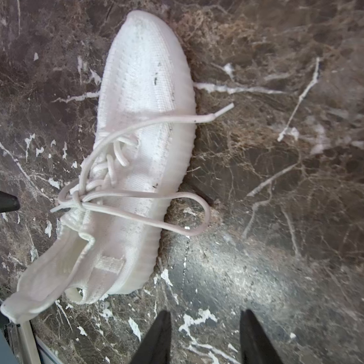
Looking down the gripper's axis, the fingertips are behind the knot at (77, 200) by 94 mm.
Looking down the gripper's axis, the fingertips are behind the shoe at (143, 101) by 131 mm.
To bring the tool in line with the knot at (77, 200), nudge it left.
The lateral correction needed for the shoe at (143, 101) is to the left.
